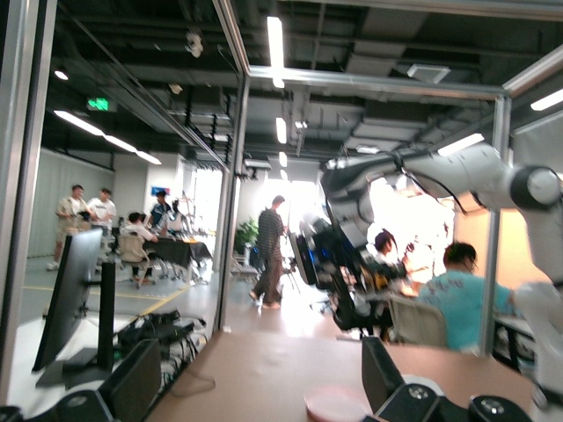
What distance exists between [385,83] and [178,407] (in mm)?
1417

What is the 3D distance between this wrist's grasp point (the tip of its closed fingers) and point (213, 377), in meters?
0.99

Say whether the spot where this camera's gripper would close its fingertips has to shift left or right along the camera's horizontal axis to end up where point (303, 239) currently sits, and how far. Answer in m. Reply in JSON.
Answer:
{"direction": "right", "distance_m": 0.054}

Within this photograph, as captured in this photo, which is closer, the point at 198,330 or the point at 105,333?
the point at 105,333

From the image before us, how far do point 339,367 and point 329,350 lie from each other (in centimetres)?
16.8

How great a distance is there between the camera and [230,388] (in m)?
0.98

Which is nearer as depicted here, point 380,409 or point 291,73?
point 380,409

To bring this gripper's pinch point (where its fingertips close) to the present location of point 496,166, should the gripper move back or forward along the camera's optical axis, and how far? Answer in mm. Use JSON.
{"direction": "forward", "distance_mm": 566}

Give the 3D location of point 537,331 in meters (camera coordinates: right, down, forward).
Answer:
(0.631, 0.291, 0.840)

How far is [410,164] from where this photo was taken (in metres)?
0.71

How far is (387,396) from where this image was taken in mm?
113

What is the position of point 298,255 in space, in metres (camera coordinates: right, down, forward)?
(0.033, 0.092, 0.776)

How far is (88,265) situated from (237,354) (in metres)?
0.60

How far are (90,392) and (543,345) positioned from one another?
3.398 ft

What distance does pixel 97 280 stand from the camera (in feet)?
3.41

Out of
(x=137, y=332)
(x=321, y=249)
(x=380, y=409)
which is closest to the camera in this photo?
(x=380, y=409)

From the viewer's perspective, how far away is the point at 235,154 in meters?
1.49

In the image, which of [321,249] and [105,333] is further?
[105,333]

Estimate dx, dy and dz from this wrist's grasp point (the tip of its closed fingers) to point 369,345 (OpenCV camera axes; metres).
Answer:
(0.045, -0.009, -0.026)

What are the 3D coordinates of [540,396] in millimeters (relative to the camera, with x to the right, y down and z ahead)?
(628, 447, 830)

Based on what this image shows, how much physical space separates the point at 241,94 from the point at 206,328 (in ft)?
3.39

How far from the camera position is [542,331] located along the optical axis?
2.727ft

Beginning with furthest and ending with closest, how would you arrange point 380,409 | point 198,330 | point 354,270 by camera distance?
point 198,330 → point 354,270 → point 380,409

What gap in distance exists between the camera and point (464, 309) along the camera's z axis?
1915 mm

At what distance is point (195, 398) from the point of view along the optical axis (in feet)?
2.96

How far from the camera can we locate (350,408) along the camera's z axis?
918 mm

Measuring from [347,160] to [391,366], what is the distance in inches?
24.89
